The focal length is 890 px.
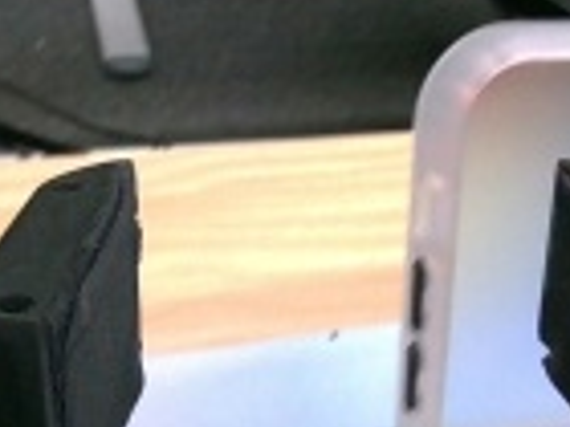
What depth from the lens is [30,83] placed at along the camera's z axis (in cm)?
129.6

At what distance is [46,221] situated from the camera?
94 mm

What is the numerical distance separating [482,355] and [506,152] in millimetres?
38

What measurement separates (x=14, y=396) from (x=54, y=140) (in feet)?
3.908

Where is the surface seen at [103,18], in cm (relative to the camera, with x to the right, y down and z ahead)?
(-28.0, -30.2, 137.7)

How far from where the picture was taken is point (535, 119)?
114 mm

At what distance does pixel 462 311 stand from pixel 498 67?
0.124 ft

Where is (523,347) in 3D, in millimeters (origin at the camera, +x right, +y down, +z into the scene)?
(37, 21, 138)

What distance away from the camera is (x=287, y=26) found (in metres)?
1.501

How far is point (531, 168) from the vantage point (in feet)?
0.386

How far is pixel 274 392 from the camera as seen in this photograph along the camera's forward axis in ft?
0.753

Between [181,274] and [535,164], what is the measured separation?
17.1 centimetres

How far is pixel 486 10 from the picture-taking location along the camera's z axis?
1.642m

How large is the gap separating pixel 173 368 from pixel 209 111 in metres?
1.106

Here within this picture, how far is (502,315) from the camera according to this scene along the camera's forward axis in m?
0.133

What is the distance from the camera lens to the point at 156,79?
135.1 cm

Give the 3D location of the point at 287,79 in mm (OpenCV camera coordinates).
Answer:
(4, -211, 1402)
